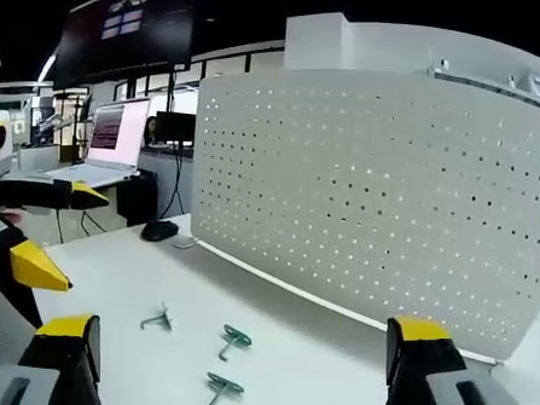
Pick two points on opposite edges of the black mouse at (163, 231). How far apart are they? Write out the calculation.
Physical span ≈ 9.0 cm
Edges: (141, 231), (178, 231)
Span in the image = 178 - 141 = 37 px
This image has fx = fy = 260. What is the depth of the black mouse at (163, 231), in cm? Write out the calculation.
Distance = focal length * physical span / span in the image = 260 * 9.0 / 37 = 63.2 cm
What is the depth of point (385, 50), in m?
2.101
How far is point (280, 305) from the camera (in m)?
0.389
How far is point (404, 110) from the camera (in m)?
0.266
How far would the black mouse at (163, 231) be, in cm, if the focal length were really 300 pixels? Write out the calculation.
Distance = focal length * physical span / span in the image = 300 * 9.0 / 37 = 73.0 cm
